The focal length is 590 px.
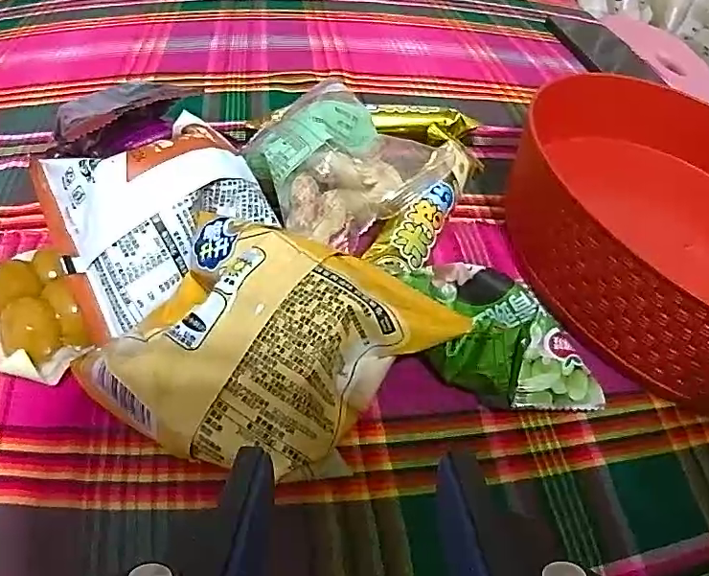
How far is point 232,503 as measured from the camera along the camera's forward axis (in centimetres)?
9.5

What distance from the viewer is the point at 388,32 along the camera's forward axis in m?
0.47

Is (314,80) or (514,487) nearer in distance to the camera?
(514,487)

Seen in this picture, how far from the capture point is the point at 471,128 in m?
0.33

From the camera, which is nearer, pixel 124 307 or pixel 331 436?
pixel 331 436

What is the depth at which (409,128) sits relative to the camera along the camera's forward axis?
12.33 inches

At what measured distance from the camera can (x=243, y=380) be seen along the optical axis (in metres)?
0.17

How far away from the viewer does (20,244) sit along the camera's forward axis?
24.5 cm

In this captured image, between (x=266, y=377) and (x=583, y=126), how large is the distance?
0.898ft

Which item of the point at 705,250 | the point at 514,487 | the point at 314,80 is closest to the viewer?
the point at 514,487

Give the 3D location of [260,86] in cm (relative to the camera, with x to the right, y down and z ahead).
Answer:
(-6.2, -13.3, 37.0)

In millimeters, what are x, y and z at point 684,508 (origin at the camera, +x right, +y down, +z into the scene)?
(125, 81, 186)

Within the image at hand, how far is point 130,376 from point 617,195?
0.893 feet

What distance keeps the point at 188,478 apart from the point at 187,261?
79 mm

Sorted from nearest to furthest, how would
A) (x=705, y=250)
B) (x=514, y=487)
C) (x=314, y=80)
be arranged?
1. (x=514, y=487)
2. (x=705, y=250)
3. (x=314, y=80)

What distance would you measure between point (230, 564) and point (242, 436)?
0.08 m

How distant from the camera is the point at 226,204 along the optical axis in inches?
8.71

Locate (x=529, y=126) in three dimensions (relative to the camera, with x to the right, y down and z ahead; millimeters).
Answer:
(80, -74, 255)

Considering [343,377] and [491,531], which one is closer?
[491,531]

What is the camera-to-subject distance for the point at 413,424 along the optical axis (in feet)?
0.67

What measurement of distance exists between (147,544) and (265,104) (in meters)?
0.27

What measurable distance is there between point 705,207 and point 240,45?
346 mm

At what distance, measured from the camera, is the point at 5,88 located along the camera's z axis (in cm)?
35.3
